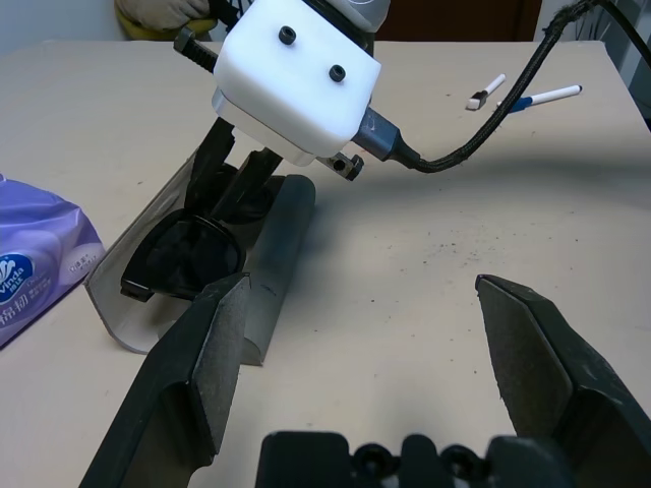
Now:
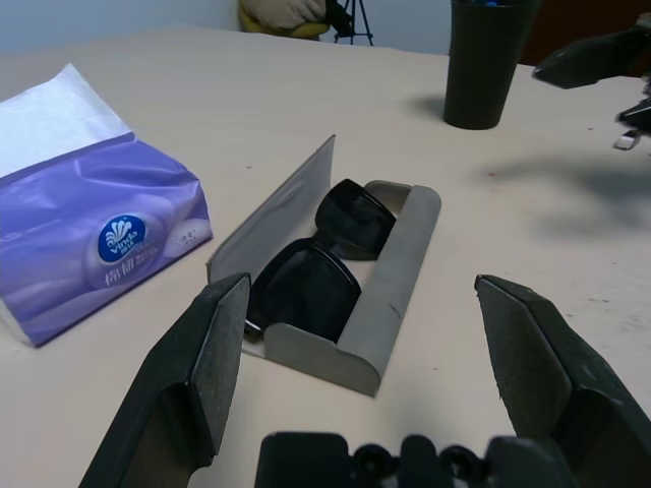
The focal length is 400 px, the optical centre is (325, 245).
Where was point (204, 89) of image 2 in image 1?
[86, 110]
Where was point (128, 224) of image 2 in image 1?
[11, 262]
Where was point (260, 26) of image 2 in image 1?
[144, 30]
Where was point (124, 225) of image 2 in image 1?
[7, 264]
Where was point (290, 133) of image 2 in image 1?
[177, 142]
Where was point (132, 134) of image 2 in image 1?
[1, 175]
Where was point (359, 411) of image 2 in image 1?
[252, 380]
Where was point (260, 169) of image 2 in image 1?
[150, 183]
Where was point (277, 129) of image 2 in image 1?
[164, 140]
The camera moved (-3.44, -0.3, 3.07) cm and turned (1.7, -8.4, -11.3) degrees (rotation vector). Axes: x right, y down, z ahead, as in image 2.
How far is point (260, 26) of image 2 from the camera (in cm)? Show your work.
Same point in image 1: (144, 30)
Lens distortion: small
With the camera's turn undone = (144, 30) rotated by (-1.7, 8.4, 11.3) degrees = (253, 31)
Shift in x = 253 - 260 = -7 px, too small to triangulate
Estimated depth ≈ 153.5 cm
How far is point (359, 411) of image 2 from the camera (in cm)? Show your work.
Same point in image 1: (252, 380)
Lens distortion: small
With the camera's turn undone = (252, 380) rotated by (-1.7, 8.4, 11.3) degrees = (285, 379)
Shift in x = 285 - 359 = -74 px
Pixels from centre = 285 - 325 = -40 px
Depth = (focal length · move right - pixels from centre · move ahead) / shift = (400 · (-3.44) - (-40) · 3.07) / (-74) = (-1376 - (-122.8)) / (-74) = -1253.2 / (-74) = 16.9 cm
